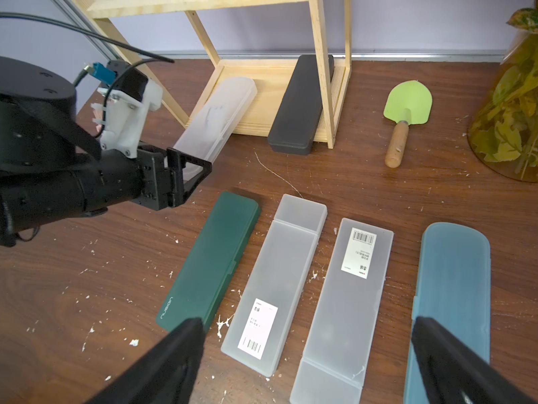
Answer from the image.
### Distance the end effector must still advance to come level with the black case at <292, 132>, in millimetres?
321 millimetres

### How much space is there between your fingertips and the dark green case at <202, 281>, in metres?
0.277 metres

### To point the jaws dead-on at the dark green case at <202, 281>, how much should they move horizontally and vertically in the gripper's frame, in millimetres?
Left by 142 millimetres and down by 153 millimetres

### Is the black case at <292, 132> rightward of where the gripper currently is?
No

